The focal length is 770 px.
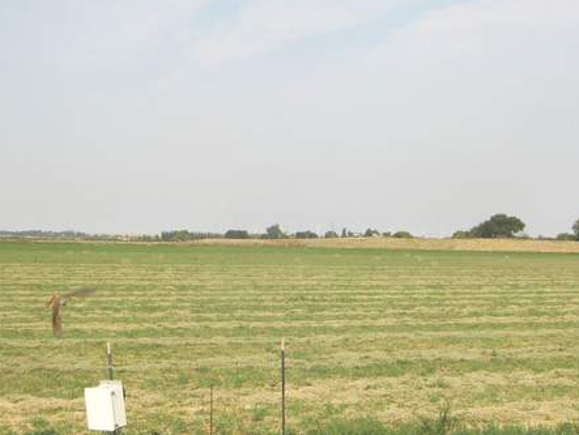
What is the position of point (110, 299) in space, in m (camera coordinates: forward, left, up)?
(30.36, 7.00, -3.23)

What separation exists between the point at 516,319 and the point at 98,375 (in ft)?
49.9

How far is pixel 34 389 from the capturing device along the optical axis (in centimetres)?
1375

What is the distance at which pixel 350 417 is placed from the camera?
11.7 meters

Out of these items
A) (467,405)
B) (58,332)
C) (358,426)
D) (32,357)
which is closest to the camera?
(58,332)

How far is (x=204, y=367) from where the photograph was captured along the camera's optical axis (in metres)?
16.2

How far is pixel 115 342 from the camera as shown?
772 inches

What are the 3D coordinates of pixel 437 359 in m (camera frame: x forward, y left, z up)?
(17.45, -3.36, -3.24)

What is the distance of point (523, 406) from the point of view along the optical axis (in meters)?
12.6

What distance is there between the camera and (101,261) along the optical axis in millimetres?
58332

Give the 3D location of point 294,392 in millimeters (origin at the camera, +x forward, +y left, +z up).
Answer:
(13624, -93, -3103)

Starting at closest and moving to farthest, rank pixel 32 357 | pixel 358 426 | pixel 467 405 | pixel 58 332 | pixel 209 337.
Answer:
pixel 58 332 → pixel 358 426 → pixel 467 405 → pixel 32 357 → pixel 209 337

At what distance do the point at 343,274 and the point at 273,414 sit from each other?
36.0 m

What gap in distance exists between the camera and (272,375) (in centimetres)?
1532

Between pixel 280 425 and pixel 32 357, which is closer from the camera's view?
pixel 280 425

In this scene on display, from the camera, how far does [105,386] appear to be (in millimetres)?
9241

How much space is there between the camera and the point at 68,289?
3518 centimetres

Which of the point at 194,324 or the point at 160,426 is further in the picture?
the point at 194,324

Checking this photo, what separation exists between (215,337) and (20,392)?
7654 mm

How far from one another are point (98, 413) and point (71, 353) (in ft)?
30.6

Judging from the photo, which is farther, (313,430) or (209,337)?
(209,337)

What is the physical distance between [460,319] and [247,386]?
12746 millimetres

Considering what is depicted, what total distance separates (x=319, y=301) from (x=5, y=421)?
789 inches
